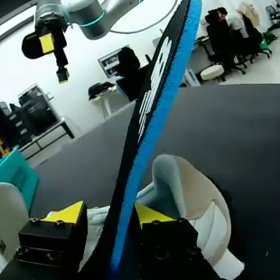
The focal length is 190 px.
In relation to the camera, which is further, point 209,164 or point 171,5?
point 171,5

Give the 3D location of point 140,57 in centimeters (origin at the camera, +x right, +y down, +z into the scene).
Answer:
(4.3, -145.6, 317.0)

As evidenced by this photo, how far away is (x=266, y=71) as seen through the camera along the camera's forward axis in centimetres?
239.7

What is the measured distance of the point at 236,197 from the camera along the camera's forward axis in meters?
0.202

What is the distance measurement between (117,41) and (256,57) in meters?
2.858

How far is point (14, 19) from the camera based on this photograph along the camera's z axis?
2004 mm

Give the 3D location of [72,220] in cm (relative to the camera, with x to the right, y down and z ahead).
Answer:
(-3.4, 4.3, 9.0)

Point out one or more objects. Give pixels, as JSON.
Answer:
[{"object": "insole", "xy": [155, 98]}, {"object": "shoe", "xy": [195, 197]}]

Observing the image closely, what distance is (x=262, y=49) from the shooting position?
298.2cm

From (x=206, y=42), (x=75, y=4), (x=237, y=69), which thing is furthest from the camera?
(x=206, y=42)

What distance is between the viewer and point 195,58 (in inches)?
139.45

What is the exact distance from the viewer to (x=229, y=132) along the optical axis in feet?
1.070

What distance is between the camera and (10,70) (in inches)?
94.64

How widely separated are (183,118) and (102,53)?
9.489 feet

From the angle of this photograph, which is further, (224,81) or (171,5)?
(171,5)

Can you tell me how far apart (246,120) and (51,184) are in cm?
52.5

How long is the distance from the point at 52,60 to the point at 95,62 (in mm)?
707

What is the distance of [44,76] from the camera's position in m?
2.633
